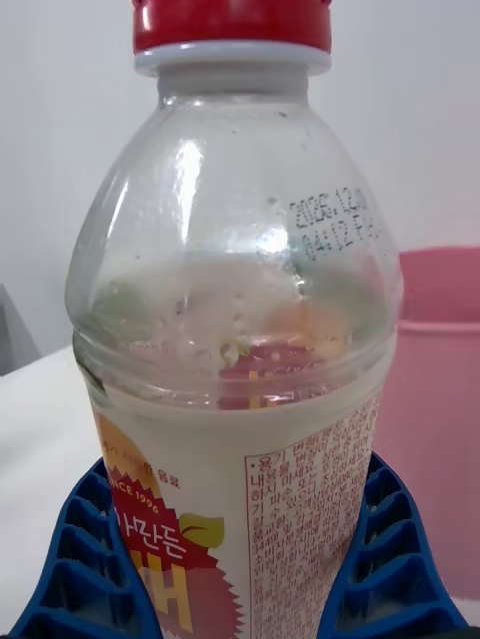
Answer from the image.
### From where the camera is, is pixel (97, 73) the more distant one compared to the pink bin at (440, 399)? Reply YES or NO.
YES

